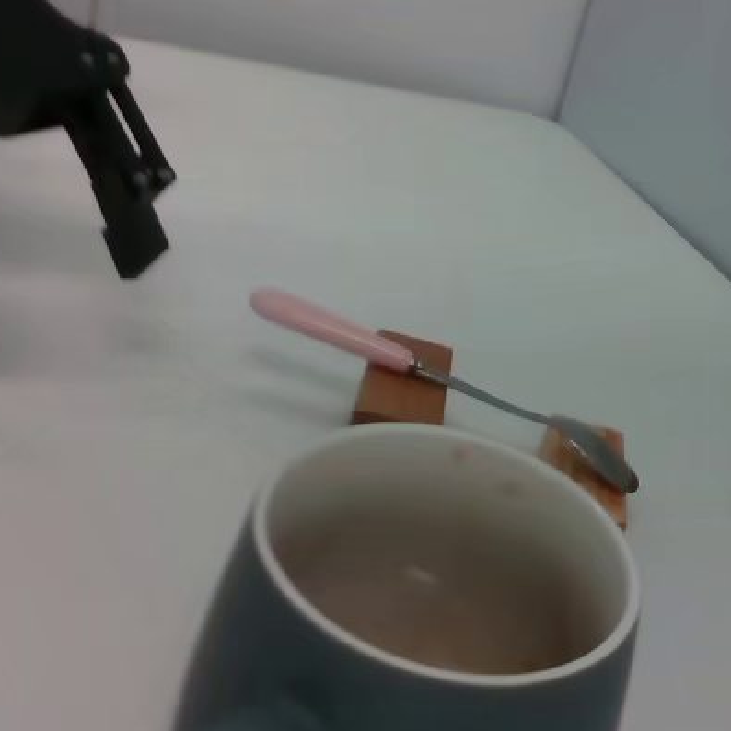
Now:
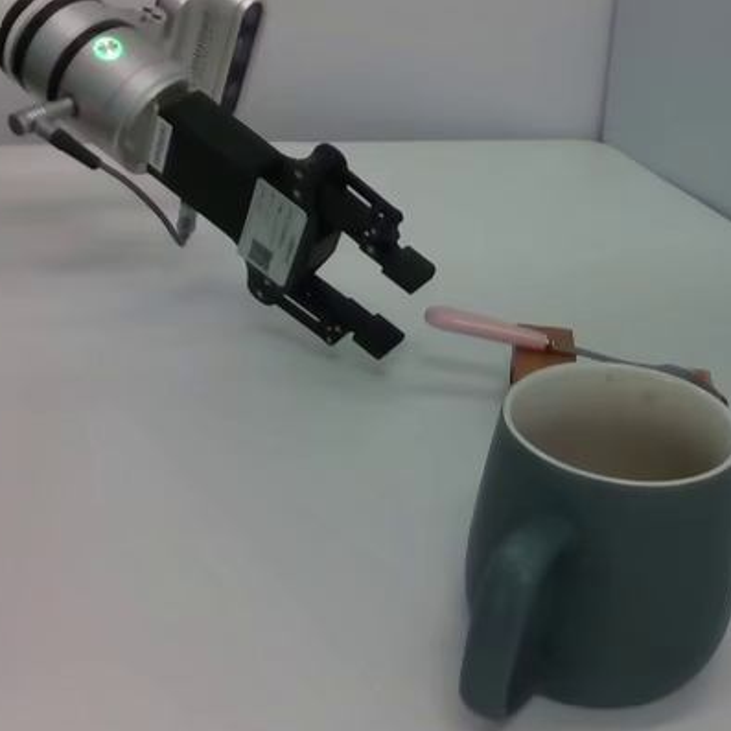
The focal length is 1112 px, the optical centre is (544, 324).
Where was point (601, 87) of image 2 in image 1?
[566, 60]
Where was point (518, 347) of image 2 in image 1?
[372, 362]
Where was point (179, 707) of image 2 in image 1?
out of view
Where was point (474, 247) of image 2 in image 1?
[368, 217]
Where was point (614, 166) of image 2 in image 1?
[564, 153]
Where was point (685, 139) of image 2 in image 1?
[651, 136]
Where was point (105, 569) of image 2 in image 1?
out of view
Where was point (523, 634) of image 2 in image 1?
out of view
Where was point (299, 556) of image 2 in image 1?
out of view
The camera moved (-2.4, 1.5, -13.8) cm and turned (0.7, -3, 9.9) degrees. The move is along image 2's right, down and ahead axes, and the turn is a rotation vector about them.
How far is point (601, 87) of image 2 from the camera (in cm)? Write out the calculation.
In image 1: (566, 60)
Lens distortion: small
Corrected for the turn = (566, 60) rotated by (-0.7, 3, -9.9) degrees = (579, 69)
Shift in x = 579 − 601 = -22 px
Pixels from centre = 579 − 544 = 35 px
Depth = (focal length × move right − pixels from centre × move ahead) / shift = (1112 × (-2.4) − 35 × (-13.8)) / (-22) = (-2668.8 − (-483)) / (-22) = -2185.8 / (-22) = 99.4 cm
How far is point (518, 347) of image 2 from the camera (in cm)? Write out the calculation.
In image 1: (372, 362)
Lens distortion: small
Corrected for the turn = (372, 362) rotated by (-0.7, 3, -9.9) degrees = (441, 399)
Shift in x = 441 − 518 = -77 px
Pixels from centre = 441 − 544 = -103 px
Depth = (focal length × move right − pixels from centre × move ahead) / shift = (1112 × (-2.4) − (-103) × (-13.8)) / (-77) = (-2668.8 − 1421.4) / (-77) = -4090.2 / (-77) = 53.1 cm
